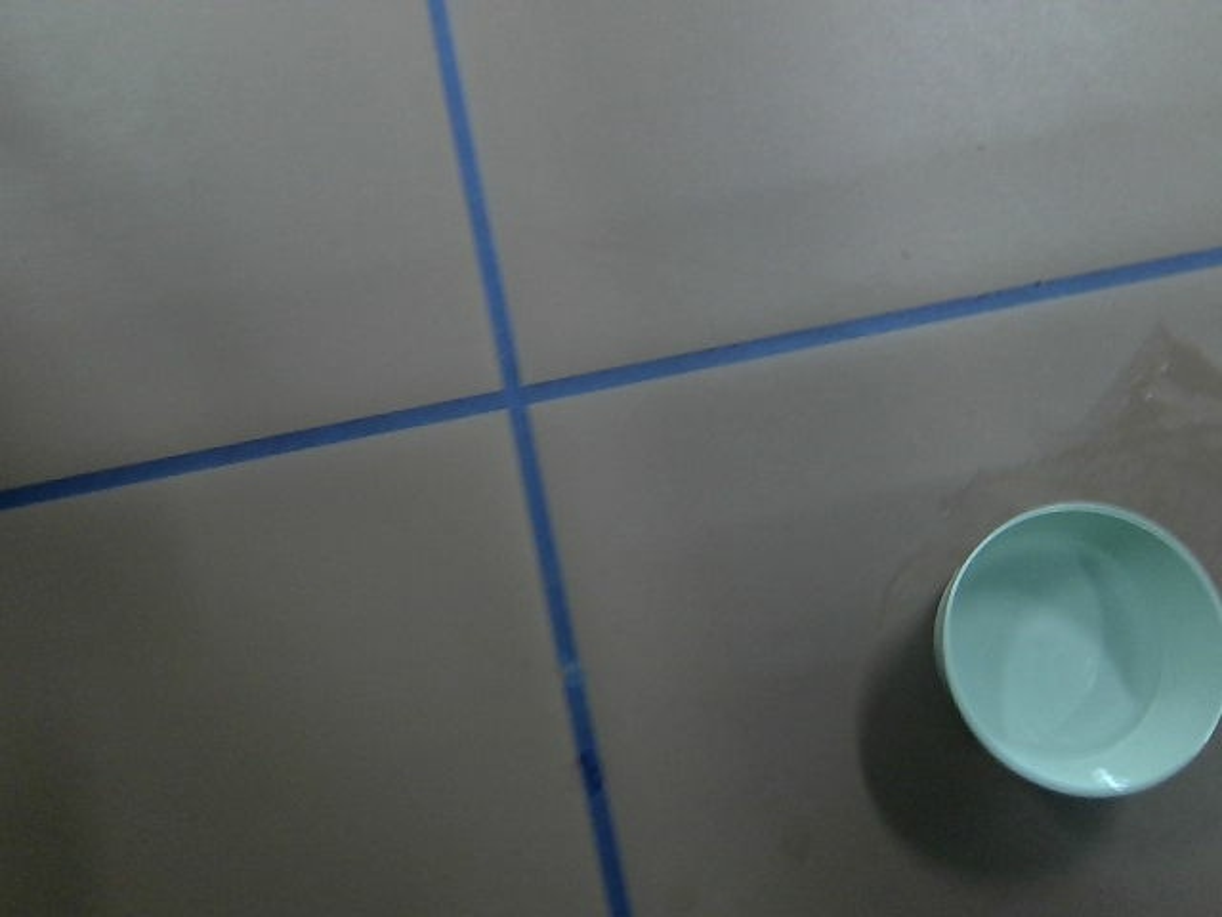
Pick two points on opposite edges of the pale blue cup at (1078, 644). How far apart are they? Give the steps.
Actual span ≈ 12.2 cm
Endpoints: (1078, 503), (1078, 795)
Span in the image = 795 - 503 = 292 px
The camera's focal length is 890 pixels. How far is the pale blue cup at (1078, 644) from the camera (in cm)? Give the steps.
Distance from the camera = focal length · actual span / span in the image = 890 · 12.2 / 292 = 37.2 cm
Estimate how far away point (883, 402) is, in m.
0.43
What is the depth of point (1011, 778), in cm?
40.3
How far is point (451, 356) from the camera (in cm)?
43.5
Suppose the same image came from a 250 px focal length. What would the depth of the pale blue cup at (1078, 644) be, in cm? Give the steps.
Distance from the camera = focal length · actual span / span in the image = 250 · 12.2 / 292 = 10.4 cm
